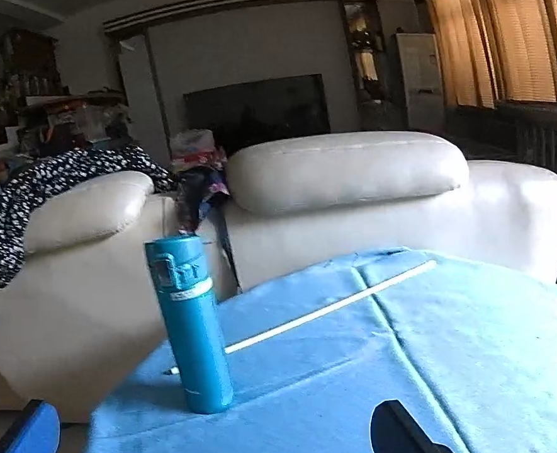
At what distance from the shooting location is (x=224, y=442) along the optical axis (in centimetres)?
38.1

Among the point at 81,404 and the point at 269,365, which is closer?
the point at 269,365

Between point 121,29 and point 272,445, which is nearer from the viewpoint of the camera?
point 272,445

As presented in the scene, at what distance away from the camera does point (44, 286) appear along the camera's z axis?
0.795 meters

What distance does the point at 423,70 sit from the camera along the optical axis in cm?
417.9

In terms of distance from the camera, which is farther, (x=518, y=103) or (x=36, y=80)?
(x=36, y=80)

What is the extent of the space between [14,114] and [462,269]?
3899 millimetres

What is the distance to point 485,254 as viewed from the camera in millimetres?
822

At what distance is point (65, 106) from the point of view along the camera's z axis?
294.3 centimetres

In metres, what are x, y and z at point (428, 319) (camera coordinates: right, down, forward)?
(0.248, 0.139, 0.582)

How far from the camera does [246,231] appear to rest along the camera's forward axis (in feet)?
2.630

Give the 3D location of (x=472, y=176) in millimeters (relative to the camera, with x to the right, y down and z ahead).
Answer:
(457, -133, 826)

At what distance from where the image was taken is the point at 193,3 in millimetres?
4034

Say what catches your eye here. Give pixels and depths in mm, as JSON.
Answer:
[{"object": "cream sofa", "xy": [339, 203], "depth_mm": 783}, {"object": "teal bottle", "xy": [191, 322], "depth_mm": 396}, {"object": "thin white stick", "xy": [330, 308], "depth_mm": 644}]

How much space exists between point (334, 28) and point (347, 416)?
15.954 feet

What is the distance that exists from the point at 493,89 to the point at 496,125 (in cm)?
69.1

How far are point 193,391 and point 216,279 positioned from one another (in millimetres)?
410

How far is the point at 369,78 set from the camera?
453.3cm
